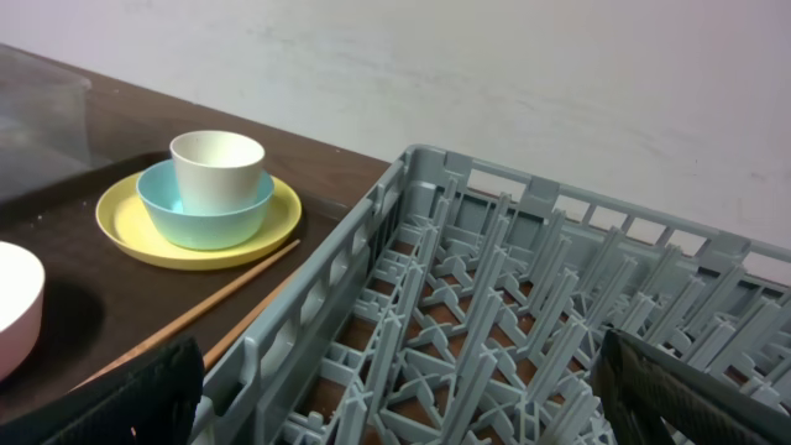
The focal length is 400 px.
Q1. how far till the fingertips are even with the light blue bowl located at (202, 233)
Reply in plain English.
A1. Measured along the approach axis, the fingertips are short of the light blue bowl located at (202, 233) by 9.3 inches.

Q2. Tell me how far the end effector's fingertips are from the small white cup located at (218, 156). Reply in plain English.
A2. From the fingertips, the distance to the small white cup located at (218, 156) comes to 13.0 inches.

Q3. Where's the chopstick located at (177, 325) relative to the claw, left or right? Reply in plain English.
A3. The side of the gripper that the chopstick located at (177, 325) is on is the left.

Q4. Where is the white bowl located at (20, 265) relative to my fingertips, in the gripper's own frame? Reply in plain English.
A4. In gripper coordinates, the offset from the fingertips to the white bowl located at (20, 265) is 9.7 inches left, 2.6 inches down and 6.0 inches forward.

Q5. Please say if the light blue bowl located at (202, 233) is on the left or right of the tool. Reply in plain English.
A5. To grasp the light blue bowl located at (202, 233), the jaws have to slide left.

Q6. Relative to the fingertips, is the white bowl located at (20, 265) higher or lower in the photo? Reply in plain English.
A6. In the photo, the white bowl located at (20, 265) appears higher than the fingertips.

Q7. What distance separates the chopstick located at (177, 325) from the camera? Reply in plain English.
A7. The chopstick located at (177, 325) has a depth from the camera of 11.3 inches.

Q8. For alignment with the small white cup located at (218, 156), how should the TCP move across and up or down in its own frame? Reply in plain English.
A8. The sideways and vertical offset from the gripper's axis to the small white cup located at (218, 156) is 6.4 inches left and 1.1 inches down.

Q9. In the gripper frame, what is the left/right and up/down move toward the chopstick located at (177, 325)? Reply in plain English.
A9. The sideways and vertical offset from the gripper's axis to the chopstick located at (177, 325) is 6.1 inches left and 4.6 inches down.

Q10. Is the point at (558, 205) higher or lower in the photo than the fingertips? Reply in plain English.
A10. The point at (558, 205) is higher in the photo.

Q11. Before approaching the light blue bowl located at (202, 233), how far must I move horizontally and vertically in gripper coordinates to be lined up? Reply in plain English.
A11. To center the light blue bowl located at (202, 233) on the tool axis, the gripper moves 6.5 inches left and 3.2 inches down.

